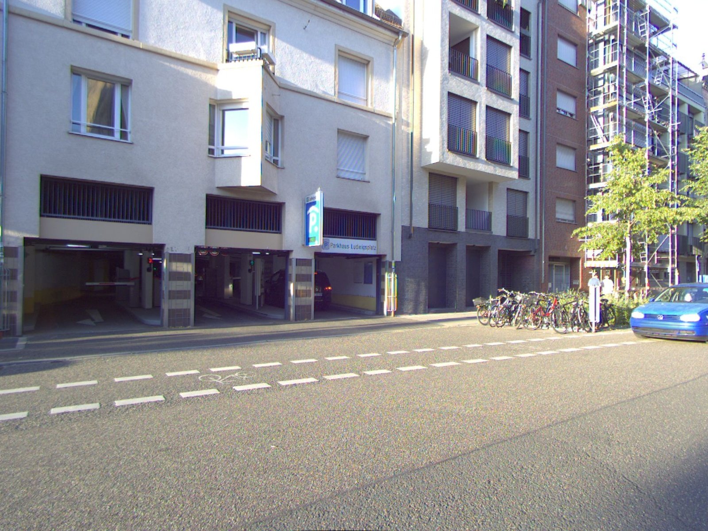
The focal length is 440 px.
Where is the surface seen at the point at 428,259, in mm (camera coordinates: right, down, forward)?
(3176, -251, 18872)

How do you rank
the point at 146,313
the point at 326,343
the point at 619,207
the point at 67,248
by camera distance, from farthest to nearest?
the point at 67,248, the point at 619,207, the point at 146,313, the point at 326,343

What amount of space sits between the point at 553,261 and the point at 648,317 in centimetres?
1425

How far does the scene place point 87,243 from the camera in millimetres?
12270

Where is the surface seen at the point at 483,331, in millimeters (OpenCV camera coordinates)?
(3539, 1727, 11974)

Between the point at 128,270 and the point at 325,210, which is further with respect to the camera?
the point at 128,270

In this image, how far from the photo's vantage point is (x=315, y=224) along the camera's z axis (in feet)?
44.7

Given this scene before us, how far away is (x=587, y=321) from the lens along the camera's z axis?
12.7 meters

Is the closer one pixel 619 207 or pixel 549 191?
pixel 619 207

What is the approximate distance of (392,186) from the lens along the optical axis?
55.3 feet

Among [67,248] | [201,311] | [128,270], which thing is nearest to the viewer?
[201,311]

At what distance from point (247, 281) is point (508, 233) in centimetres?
1259

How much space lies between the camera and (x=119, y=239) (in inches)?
454

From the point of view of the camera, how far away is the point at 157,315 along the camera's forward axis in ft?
39.8

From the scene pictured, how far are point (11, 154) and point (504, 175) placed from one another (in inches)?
701

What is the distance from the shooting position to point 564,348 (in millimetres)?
9091

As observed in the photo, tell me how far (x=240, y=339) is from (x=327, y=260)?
10.3 m

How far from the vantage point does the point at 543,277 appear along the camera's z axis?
74.7 feet

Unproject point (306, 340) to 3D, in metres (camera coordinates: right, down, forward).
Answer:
(-1.11, 1.69, 10.22)

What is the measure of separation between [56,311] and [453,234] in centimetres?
1533

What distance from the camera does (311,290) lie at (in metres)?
17.2

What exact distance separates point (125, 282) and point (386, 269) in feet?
32.4

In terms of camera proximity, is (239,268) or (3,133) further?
(239,268)
